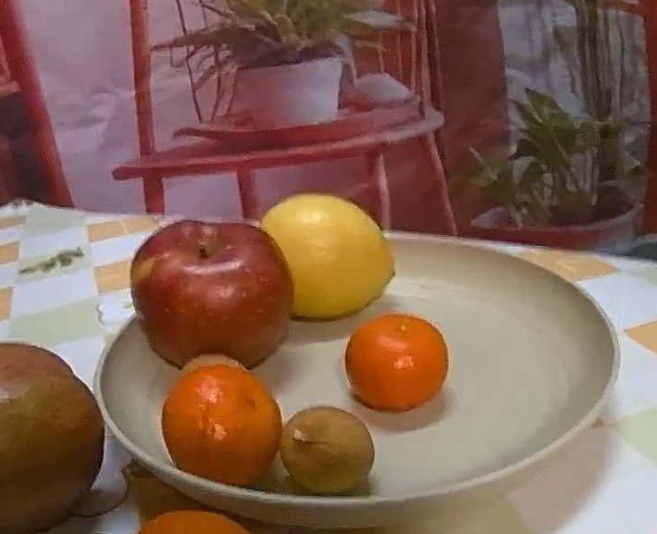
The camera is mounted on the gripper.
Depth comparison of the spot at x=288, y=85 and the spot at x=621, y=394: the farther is the spot at x=288, y=85.
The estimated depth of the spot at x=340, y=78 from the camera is 0.89m.
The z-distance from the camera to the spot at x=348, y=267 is 0.29m.
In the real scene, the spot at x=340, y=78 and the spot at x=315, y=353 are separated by 0.68m, point to point.
